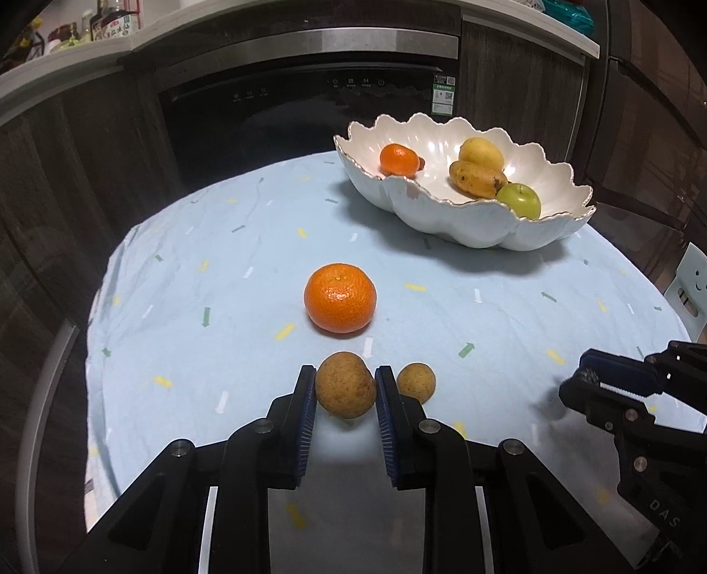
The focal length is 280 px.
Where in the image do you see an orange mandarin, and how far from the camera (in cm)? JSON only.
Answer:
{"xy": [340, 296], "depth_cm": 16.1}

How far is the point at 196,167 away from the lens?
0.51m

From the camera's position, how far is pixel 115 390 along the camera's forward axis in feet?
0.44

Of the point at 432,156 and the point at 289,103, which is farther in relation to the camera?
the point at 289,103

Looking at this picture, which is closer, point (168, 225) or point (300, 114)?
point (168, 225)

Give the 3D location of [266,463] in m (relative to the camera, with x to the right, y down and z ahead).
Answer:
(-0.024, 0.048, 0.063)

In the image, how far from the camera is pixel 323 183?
1.065ft

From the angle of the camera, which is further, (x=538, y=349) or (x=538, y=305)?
(x=538, y=305)

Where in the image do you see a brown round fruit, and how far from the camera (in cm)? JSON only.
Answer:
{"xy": [345, 383], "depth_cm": 10.1}

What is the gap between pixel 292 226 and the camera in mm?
262

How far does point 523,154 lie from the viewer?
0.999 ft

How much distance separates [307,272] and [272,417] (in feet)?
0.48

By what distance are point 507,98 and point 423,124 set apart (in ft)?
0.88

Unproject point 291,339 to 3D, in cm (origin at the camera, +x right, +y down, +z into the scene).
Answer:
(-4.0, 3.3, 17.4)

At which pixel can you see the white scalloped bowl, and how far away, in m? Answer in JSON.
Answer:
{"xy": [485, 221], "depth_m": 0.174}

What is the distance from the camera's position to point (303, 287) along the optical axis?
206mm

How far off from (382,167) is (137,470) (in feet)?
1.19

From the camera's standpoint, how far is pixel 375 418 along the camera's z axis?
0.14m

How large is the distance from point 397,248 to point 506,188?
125 millimetres

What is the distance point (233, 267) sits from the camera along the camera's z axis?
0.22 m
